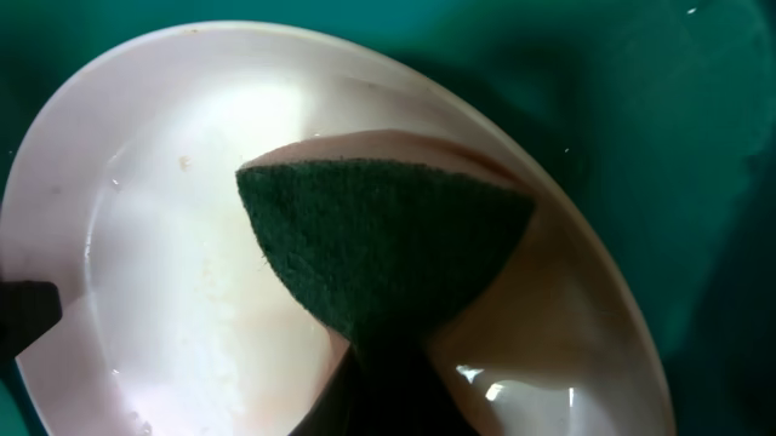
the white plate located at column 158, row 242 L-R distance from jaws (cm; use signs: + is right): -7.2
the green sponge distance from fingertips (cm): 3.6
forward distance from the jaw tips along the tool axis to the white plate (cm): 3.7
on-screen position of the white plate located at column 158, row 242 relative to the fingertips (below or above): above
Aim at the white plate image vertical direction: up
